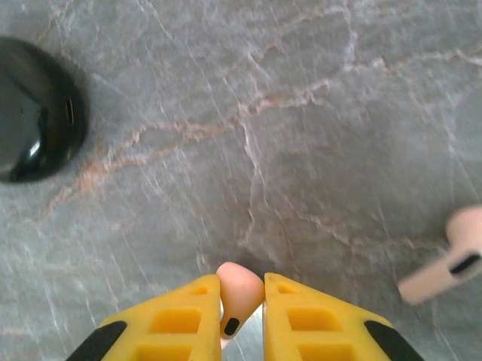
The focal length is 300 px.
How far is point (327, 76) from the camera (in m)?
0.081
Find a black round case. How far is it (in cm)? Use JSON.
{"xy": [35, 113], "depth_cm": 8.8}
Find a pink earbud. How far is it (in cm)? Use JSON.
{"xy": [239, 292], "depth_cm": 8.4}
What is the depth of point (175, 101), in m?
0.095
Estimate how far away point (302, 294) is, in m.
0.076
